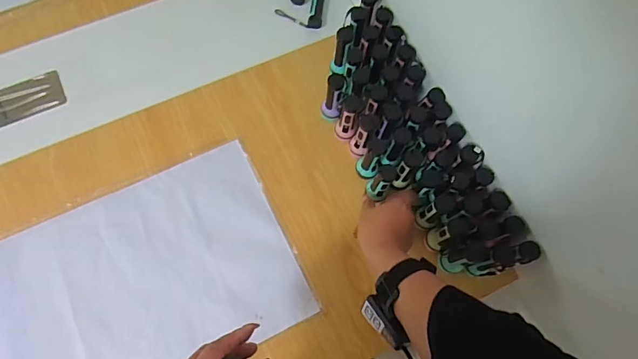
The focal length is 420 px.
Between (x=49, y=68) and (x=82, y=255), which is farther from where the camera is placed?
(x=49, y=68)

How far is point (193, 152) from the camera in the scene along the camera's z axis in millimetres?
678

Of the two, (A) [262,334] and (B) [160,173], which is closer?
(A) [262,334]

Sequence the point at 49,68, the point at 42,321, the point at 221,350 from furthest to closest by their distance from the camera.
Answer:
the point at 49,68 → the point at 42,321 → the point at 221,350

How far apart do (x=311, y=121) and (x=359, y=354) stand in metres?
0.367

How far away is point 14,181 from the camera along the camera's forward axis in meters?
0.648

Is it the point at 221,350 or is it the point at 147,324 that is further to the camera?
the point at 147,324

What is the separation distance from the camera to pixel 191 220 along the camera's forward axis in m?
0.638

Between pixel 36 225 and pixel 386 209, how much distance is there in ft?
1.715

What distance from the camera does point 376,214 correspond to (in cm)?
54.5

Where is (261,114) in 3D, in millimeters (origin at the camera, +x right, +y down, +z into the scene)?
(-97, -109, 702)

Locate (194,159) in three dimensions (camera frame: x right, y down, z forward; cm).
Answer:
(-20.0, -3.3, 67.2)

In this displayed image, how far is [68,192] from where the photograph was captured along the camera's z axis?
650 mm

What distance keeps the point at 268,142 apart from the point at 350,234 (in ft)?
0.658

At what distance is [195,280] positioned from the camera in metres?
0.614

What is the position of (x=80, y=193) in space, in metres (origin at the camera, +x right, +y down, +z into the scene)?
(-0.373, 0.022, 0.653)

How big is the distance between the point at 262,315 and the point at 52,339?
293 millimetres

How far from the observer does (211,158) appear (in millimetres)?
671

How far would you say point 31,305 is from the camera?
59.6 cm

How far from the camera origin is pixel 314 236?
2.095ft

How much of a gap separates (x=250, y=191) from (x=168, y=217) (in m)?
0.130

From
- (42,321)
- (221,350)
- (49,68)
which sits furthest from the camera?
(49,68)

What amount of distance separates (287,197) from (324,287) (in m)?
0.149
